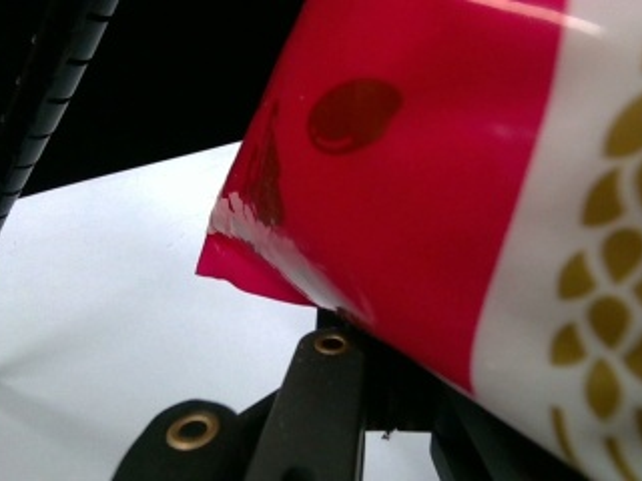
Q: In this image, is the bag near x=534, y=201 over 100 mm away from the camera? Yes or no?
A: No
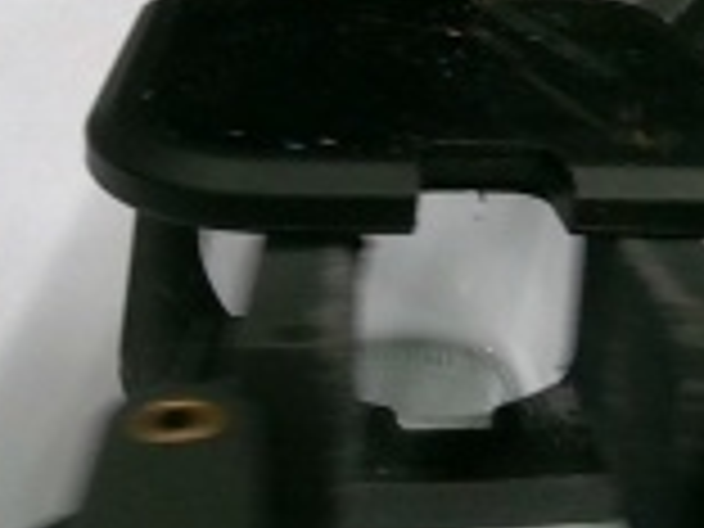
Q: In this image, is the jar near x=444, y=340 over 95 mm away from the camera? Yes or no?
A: Yes
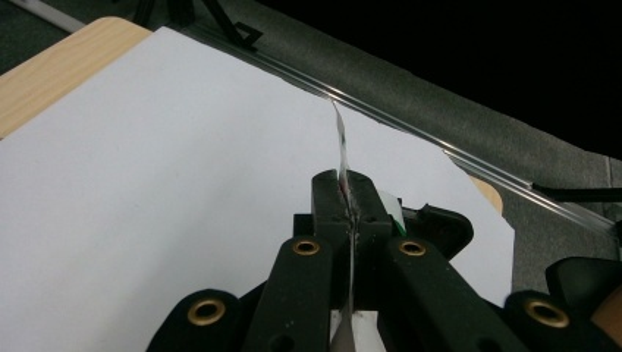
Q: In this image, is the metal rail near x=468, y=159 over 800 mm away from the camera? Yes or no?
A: Yes
